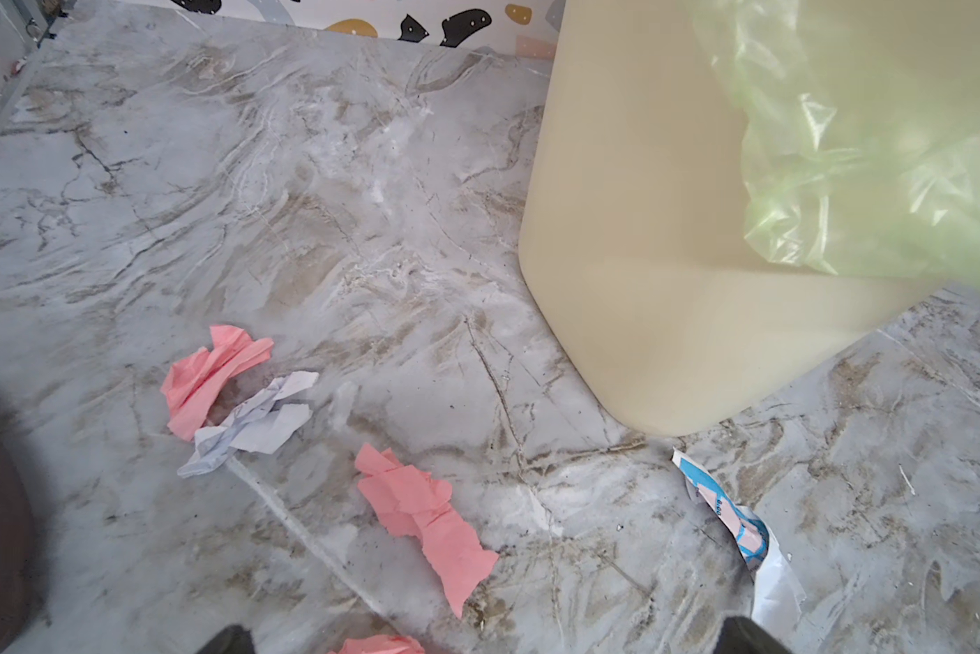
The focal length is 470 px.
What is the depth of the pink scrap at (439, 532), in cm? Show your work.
Actual size ≈ 8.8 cm
Endpoints: (367, 444), (479, 582)
Apparent size = √((479 − 367)² + (582 − 444)²) = 178 px
Distance = focal length × actual size ÷ apparent size = 470 × 8.8 ÷ 178 = 23.2 cm
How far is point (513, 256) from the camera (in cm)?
34.4
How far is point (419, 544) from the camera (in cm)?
25.0
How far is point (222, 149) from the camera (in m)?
0.350
